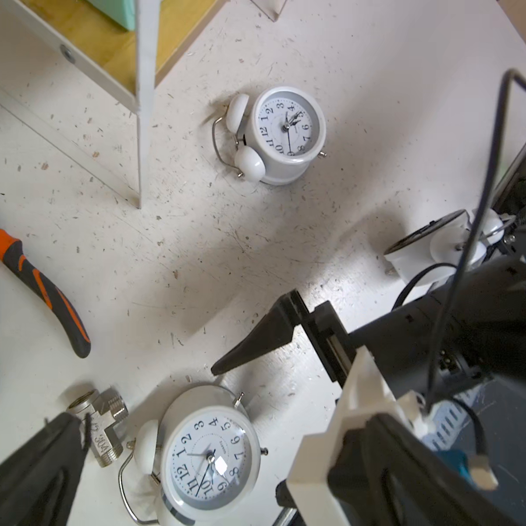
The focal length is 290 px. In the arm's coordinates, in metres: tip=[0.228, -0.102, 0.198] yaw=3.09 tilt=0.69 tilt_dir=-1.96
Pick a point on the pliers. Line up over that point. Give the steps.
Pliers: pixel (39, 283)
Going straight down, the gripper lands at: (171, 356)
Offset right in the image ≈ -0.108 m
Offset up in the image ≈ 0.059 m
Image right, in the arm's axes = (cos(yaw), sin(yaw)) = (cos(3.09), sin(3.09)) = (-0.999, 0.052)
Image up, in the arm's axes = (-sin(yaw), cos(yaw)) = (-0.052, -0.999)
Move = offset right × image right + offset up × image up = -0.108 × (-0.999, 0.052) + 0.059 × (-0.052, -0.999) = (0.105, -0.065) m
Target = tip + move = (0.228, -0.102) + (0.105, -0.065) = (0.333, -0.167) m
Length of the move = √(0.105² + (-0.065)²) = 0.123 m
Lined up to begin with (within 0.02 m)? 0.123 ≥ 0.02, so no
